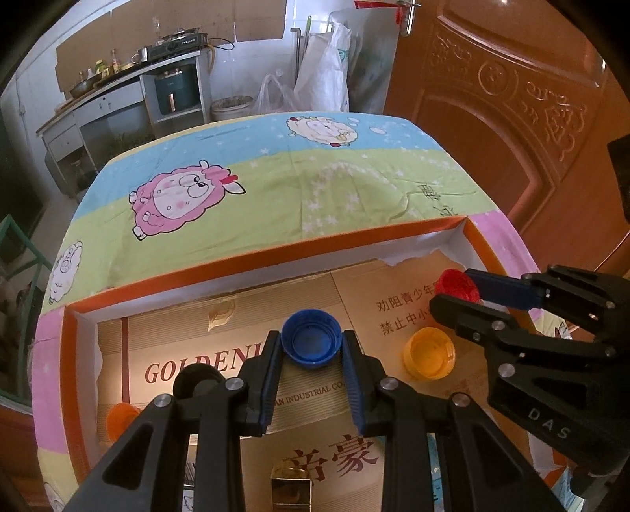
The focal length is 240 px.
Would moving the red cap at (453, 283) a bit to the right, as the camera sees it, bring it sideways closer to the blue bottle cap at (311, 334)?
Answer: No.
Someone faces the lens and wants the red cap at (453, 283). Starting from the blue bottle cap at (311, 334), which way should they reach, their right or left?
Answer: Left.
